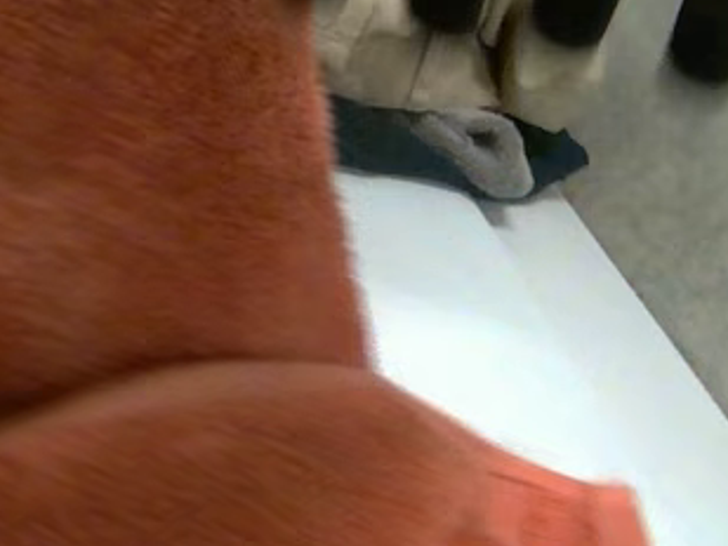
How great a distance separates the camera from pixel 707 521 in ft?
1.526

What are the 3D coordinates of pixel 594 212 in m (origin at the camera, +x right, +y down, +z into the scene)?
(0.176, -0.045, 0.734)

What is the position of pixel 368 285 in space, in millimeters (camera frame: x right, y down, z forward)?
(1, 6, 404)

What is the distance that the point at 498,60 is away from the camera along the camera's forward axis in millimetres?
596

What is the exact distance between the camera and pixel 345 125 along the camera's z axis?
474 millimetres

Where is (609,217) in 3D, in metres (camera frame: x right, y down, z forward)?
(0.184, -0.041, 0.724)

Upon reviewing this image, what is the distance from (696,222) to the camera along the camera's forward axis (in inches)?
26.51

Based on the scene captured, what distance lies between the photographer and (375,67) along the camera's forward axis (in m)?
0.479

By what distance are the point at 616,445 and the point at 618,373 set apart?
0.094 m

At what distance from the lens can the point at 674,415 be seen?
21.92 inches

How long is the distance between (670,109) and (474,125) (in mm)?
229

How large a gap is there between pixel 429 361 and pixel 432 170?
167 mm

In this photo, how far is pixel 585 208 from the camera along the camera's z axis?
740mm

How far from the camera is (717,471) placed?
0.528 m

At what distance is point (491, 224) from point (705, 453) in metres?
0.181

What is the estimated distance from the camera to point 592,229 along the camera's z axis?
73.1 cm
